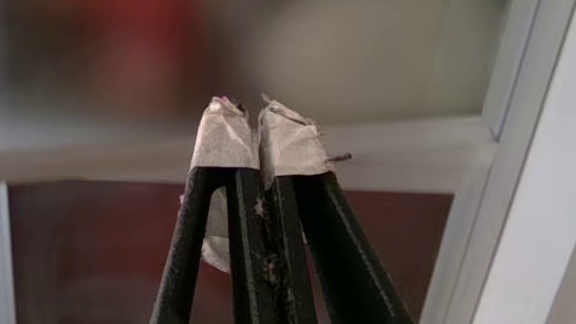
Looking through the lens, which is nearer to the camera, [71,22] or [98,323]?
[71,22]

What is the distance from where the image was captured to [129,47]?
0.637 meters

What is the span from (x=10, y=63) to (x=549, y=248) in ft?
2.051

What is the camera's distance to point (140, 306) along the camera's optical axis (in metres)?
0.904

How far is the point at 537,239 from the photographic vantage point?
852mm

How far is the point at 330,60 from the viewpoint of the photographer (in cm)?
74.1

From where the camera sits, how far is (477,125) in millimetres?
839

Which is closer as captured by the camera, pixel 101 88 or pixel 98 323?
pixel 101 88

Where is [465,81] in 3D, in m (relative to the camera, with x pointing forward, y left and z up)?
(0.804, -0.197, 0.092)

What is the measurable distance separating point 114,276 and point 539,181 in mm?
538

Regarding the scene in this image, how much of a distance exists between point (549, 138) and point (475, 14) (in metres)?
0.178

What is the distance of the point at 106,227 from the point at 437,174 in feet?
1.369

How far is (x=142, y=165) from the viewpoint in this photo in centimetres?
68.2

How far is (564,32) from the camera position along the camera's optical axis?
31.47 inches

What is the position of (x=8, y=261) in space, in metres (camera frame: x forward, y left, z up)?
(0.843, 0.360, -0.128)

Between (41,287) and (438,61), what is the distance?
22.37 inches

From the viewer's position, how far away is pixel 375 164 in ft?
2.816

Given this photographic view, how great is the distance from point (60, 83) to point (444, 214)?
52.2 cm

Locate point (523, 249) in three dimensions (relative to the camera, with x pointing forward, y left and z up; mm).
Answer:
(884, -285, -107)

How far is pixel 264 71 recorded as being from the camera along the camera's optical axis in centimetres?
71.8
